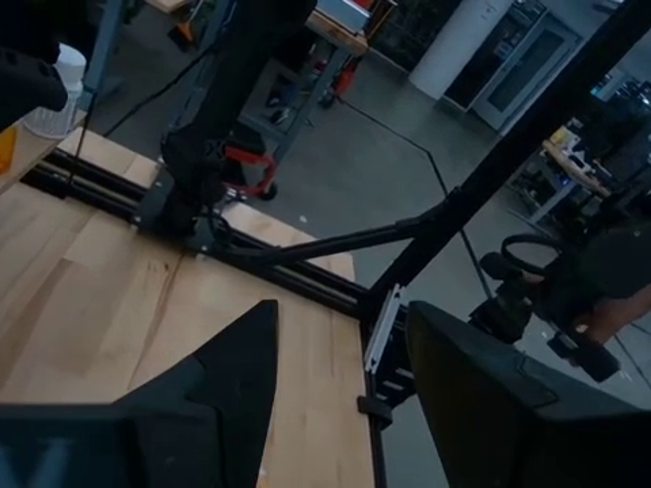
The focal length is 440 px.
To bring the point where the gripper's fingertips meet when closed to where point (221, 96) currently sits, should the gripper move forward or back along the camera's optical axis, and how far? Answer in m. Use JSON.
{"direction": "forward", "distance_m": 0.463}

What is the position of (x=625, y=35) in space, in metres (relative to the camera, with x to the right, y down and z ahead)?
(0.339, -0.235, 0.506)

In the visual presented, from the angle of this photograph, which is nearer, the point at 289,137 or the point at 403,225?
the point at 403,225

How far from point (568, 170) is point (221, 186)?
17.700 ft

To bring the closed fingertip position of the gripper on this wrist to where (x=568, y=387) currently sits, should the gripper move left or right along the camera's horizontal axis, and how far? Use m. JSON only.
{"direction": "right", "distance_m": 0.030}

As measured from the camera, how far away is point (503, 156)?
2.002 feet

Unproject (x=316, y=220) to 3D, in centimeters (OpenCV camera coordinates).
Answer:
(-6.2, -15.5, 288.1)

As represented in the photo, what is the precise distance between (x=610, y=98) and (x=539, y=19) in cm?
136.0

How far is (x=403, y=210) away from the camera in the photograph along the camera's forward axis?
3775 mm

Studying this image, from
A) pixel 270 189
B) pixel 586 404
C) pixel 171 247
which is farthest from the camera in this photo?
pixel 270 189

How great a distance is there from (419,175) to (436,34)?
234.9 cm

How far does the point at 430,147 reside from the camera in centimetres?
541.1

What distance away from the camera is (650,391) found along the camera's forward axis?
357.1 cm

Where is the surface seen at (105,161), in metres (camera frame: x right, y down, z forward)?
(-0.377, -0.140, 0.734)

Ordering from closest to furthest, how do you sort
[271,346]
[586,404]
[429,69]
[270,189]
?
[586,404]
[271,346]
[270,189]
[429,69]

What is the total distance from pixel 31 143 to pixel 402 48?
245.37 inches

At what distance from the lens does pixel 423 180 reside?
4.65 metres

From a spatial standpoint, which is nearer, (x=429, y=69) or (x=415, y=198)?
(x=415, y=198)

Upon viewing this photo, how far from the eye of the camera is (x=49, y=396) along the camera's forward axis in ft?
1.42

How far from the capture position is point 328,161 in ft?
12.08

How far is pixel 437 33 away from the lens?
19.043ft

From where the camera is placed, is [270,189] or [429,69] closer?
[270,189]

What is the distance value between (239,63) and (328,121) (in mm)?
4006

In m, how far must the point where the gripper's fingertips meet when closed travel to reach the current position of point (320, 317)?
0.66

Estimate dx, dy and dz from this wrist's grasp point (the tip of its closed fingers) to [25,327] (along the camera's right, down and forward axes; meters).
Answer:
(-0.339, 0.072, 0.359)

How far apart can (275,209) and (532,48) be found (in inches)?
192.85

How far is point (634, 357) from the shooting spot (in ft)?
12.79
